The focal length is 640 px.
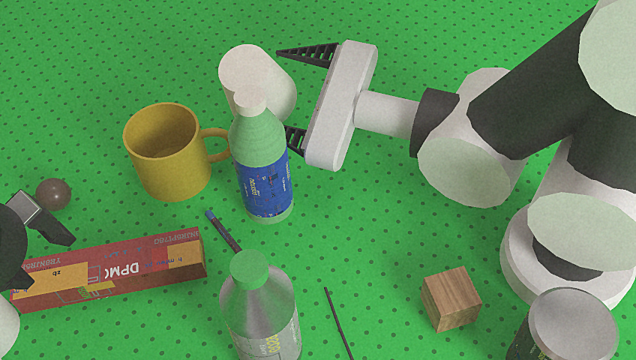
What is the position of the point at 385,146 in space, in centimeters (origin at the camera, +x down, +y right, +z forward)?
(-4.2, 8.5, 79.9)

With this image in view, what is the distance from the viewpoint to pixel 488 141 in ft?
1.997

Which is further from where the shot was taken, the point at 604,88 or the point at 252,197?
the point at 252,197

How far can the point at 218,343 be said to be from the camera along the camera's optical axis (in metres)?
0.656

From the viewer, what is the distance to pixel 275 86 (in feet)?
2.390

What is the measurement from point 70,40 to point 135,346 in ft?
1.643

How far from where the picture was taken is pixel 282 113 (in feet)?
2.505

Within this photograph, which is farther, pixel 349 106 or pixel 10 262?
pixel 349 106

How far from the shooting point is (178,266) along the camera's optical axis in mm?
672

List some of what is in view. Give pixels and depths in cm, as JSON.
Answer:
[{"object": "cube", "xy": [450, 299], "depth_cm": 62.7}, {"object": "cup", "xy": [260, 73], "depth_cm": 71.0}, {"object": "ball", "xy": [53, 193], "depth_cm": 73.3}, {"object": "mug", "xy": [165, 139], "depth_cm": 79.4}]

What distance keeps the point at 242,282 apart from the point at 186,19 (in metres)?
0.575

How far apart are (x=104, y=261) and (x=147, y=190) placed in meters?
0.115

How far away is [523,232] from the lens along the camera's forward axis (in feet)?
2.226

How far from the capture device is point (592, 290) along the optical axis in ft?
2.087

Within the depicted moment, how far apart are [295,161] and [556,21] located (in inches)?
17.43

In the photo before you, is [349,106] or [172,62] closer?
[349,106]

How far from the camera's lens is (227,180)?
77.8 cm

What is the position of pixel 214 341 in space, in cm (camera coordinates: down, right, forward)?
(16.6, -10.7, 65.8)
